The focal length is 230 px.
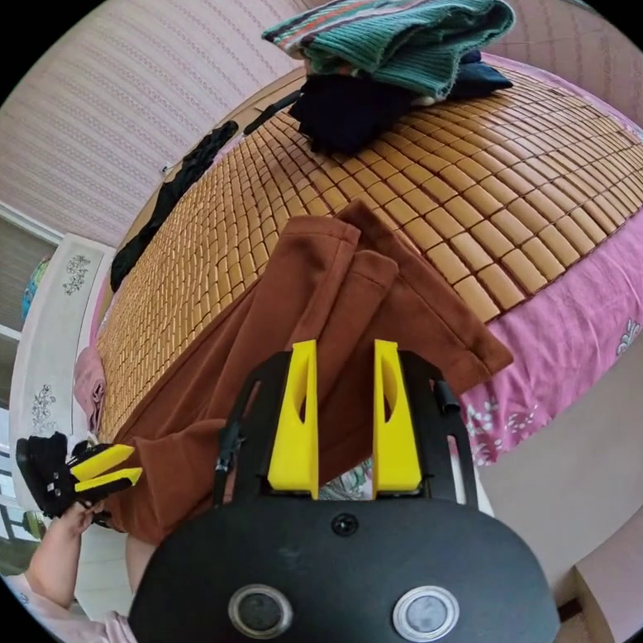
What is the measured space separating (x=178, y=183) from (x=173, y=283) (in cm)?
53.5

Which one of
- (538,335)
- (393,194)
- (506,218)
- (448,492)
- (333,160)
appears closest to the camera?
(448,492)

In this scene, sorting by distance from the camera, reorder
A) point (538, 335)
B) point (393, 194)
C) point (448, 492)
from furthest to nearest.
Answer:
point (393, 194)
point (538, 335)
point (448, 492)

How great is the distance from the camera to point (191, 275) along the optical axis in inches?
16.41

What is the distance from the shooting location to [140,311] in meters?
0.545

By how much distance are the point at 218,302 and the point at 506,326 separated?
33.1cm

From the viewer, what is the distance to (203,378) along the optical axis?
26.2cm

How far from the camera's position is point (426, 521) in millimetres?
37

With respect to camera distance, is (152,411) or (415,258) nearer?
(415,258)

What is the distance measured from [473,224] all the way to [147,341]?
623mm

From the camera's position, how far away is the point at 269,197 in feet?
1.132

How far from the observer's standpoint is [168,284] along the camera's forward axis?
476 mm

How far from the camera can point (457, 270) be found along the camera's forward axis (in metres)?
0.163

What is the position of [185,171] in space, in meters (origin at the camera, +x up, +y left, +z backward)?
(0.565, 0.518, -0.696)

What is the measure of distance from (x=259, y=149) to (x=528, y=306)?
0.622 meters

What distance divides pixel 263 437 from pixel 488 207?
0.239 meters

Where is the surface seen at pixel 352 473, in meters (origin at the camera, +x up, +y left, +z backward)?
(-0.121, -0.023, -0.159)

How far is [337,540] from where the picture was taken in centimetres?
3.6

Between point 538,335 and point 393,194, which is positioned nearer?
point 538,335

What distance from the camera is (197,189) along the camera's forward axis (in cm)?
63.4

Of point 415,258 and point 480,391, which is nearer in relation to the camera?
point 480,391

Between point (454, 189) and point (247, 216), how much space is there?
31.7cm

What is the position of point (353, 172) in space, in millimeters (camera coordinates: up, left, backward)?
(191, -36, -262)
